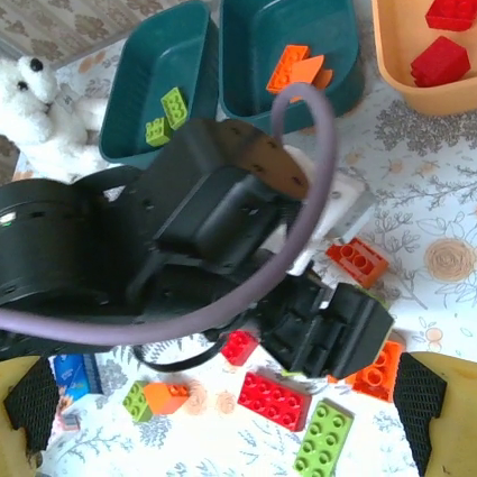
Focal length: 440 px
Which word, left or right, makes 'the red rectangular plastic brick at <274, 401> is not to the ___ of the gripper' false from the camera's view?

right

If the aim is to nudge the red rectangular plastic brick at <274, 401> so it ends up further from the orange lego at <356, 257>, should the gripper contact the red rectangular plastic brick at <274, 401> on its left or right side from the camera's perspective?

right

Where would you grab the orange lego at <356, 257>, its left or right side, to pull it out toward the nearest side edge of the image?

right

In the unaltered camera image, is the small green brick at <326, 434> to the right or left of the gripper?

right

